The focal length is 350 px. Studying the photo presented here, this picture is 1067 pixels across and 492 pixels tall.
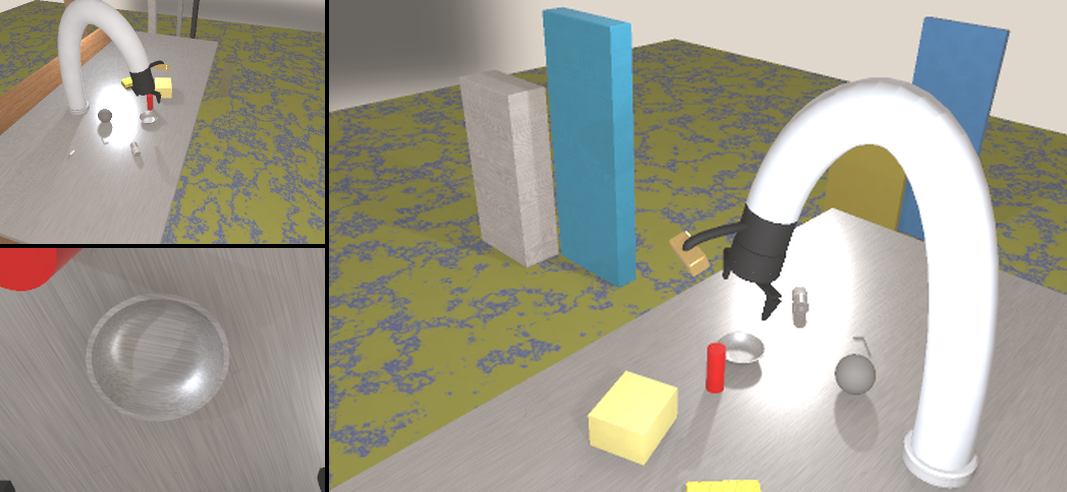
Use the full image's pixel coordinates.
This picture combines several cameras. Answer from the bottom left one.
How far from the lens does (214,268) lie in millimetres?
189

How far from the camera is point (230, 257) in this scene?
0.186 m

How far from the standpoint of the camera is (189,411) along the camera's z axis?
209 mm

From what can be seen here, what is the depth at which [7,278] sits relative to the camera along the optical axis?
0.121 meters

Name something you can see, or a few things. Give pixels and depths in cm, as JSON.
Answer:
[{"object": "bowl", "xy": [157, 357], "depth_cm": 20.9}]

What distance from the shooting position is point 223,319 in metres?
0.203
